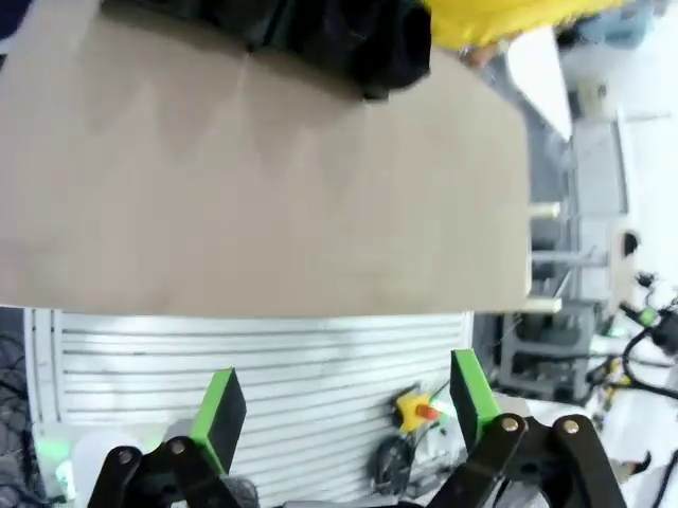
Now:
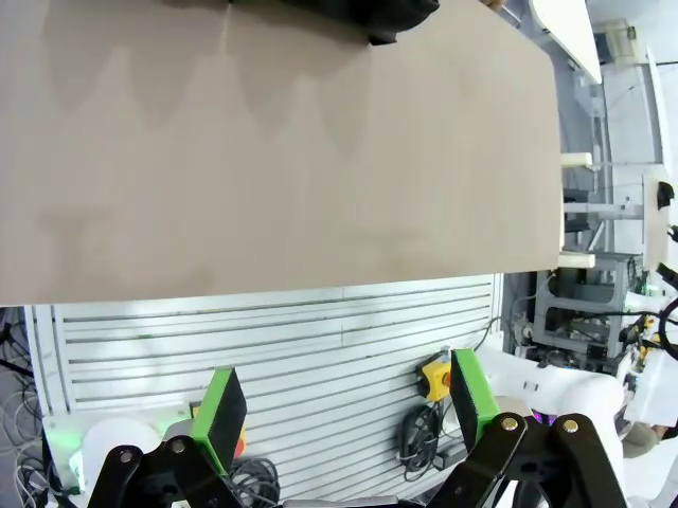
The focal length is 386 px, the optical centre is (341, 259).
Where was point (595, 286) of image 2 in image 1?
[562, 331]
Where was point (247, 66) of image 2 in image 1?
[256, 109]
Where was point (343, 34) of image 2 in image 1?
[340, 86]
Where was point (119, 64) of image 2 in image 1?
[144, 93]
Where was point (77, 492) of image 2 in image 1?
[64, 501]
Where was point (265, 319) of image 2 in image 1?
[252, 345]
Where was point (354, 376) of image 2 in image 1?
[331, 404]
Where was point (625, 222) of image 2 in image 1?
[592, 270]
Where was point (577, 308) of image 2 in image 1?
[544, 352]
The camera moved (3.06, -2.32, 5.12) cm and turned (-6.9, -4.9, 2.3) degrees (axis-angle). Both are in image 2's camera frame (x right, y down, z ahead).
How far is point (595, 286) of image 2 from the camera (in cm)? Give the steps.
Same point in image 1: (562, 331)
Lens distortion: too large to triangulate
Depth ≈ 221.9 cm
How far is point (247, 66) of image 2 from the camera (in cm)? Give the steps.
Same point in image 1: (256, 109)
Lens distortion: too large to triangulate
Depth ≈ 41.8 cm
